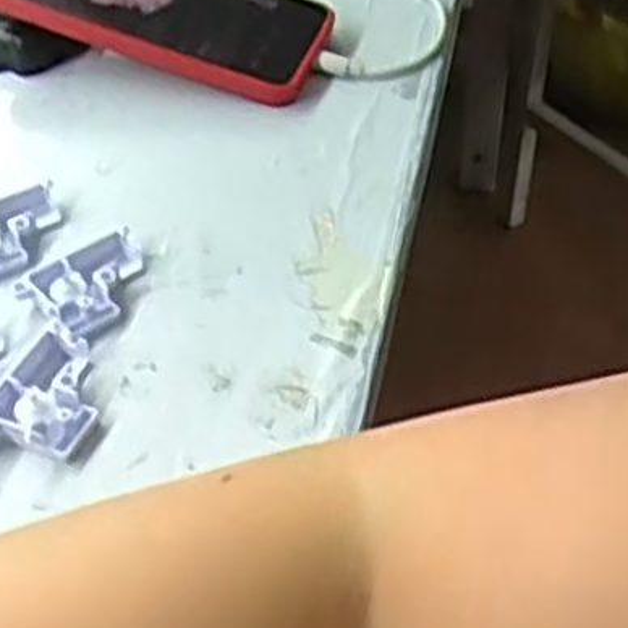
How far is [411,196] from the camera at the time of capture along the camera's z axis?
490 mm

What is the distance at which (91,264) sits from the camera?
44.7 cm

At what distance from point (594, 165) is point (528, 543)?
1268mm

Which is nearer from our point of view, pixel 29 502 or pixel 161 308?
pixel 29 502

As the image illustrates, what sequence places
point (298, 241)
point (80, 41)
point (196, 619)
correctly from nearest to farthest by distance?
point (196, 619), point (298, 241), point (80, 41)

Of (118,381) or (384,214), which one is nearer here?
(118,381)

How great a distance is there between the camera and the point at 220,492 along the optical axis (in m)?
0.25

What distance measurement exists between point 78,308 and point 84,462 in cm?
6.8

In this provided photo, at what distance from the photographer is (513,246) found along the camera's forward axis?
1576mm

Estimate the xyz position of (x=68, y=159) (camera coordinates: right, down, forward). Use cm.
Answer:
(-11.1, -7.0, 51.6)

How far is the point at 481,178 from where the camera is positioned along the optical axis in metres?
1.49

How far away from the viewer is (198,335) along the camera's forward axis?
43.0 cm

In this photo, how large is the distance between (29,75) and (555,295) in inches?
45.07

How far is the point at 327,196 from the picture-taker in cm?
48.7

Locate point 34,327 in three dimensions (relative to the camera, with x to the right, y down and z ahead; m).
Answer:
(-0.104, 0.005, 0.426)

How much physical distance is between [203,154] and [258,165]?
2.7 centimetres

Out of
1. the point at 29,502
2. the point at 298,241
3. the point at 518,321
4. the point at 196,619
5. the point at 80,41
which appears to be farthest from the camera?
the point at 518,321

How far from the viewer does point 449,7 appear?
589 millimetres

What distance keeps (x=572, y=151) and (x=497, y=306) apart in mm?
242

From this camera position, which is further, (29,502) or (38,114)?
(38,114)

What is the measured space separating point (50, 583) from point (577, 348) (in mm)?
1469

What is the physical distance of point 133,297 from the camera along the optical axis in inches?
17.53

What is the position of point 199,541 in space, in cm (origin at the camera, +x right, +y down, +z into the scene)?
(-2.4, 4.7, 24.1)
